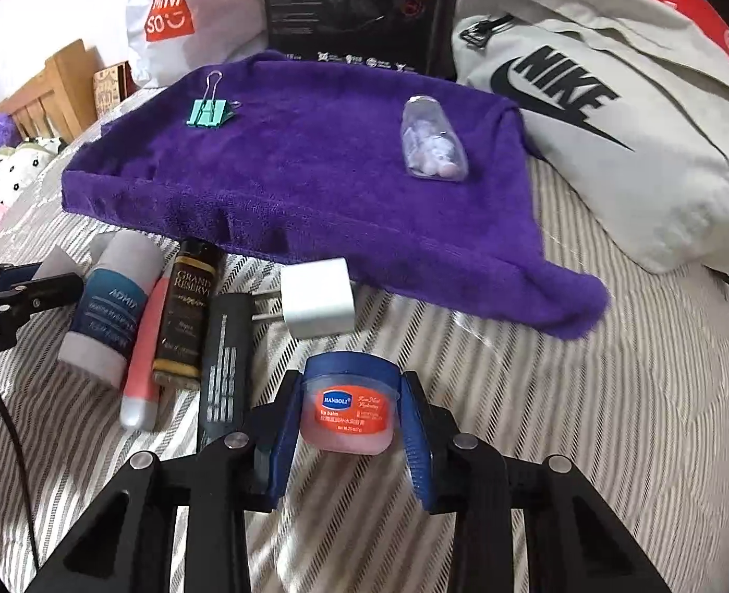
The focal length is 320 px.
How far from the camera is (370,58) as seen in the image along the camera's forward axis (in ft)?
0.985

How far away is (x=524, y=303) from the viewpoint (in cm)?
12.4

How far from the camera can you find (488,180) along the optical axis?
7.76 inches

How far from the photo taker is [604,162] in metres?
0.169

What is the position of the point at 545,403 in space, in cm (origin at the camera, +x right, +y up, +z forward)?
(8.6, -5.0, 12.9)

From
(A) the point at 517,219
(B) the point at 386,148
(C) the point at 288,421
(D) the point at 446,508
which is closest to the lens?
(D) the point at 446,508

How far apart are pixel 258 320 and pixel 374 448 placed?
0.252 ft

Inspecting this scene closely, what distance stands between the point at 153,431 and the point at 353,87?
300 millimetres

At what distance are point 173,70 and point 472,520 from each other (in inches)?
20.11

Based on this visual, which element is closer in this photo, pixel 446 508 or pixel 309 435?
pixel 446 508

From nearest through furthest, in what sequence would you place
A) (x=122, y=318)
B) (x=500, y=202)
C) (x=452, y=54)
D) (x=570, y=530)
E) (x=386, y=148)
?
(x=570, y=530) → (x=122, y=318) → (x=500, y=202) → (x=386, y=148) → (x=452, y=54)

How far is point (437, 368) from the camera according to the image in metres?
0.137

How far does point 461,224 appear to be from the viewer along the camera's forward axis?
17.8cm

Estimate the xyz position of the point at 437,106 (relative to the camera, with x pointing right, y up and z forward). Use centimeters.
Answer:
(5.3, 13.6, 19.7)

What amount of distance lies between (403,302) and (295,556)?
123 mm

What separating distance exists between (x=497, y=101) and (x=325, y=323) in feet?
0.771

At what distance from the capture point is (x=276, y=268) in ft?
0.527

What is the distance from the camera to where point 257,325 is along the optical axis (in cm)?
14.3

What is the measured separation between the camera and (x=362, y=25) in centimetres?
26.5

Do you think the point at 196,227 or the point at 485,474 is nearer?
the point at 485,474

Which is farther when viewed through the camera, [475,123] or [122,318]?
[475,123]

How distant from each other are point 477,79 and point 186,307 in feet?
1.031

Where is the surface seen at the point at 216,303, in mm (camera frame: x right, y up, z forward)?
(-69, -3, 138)
